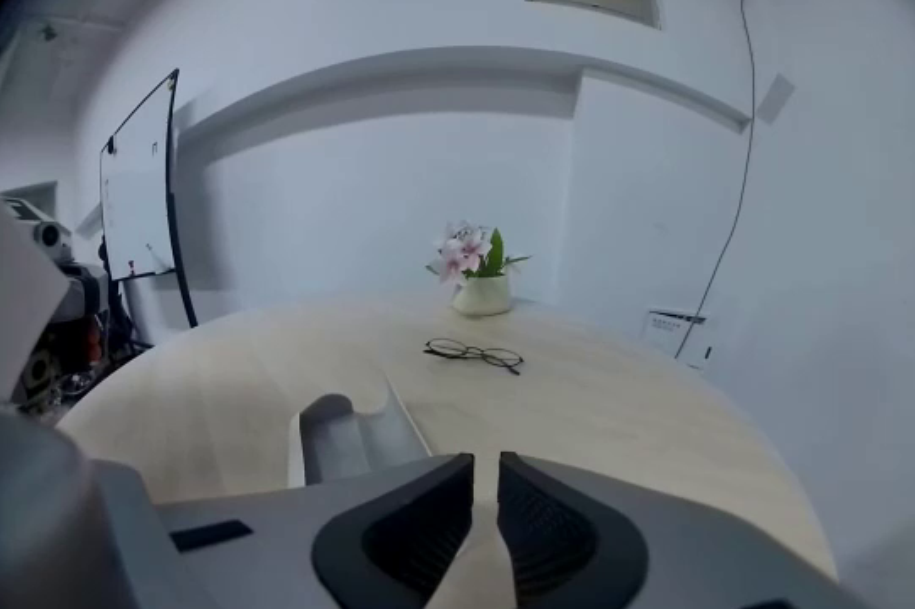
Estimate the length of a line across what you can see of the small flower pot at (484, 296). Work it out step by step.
True span ~ 12.5 cm
Opposite edges: (451, 299), (510, 293)
Span in the image = sqrt((510 - 451)**2 + (299 - 293)**2) = 59 px
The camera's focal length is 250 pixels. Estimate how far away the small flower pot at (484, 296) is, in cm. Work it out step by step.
Distance = focal length * true span / span in the image = 250 * 12.5 / 59 = 53.0 cm
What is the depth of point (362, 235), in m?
0.931
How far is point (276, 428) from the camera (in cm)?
19.1
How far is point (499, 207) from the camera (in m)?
0.876
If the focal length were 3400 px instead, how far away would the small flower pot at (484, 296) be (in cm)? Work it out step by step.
Distance = focal length * true span / span in the image = 3400 * 12.5 / 59 = 720.3 cm
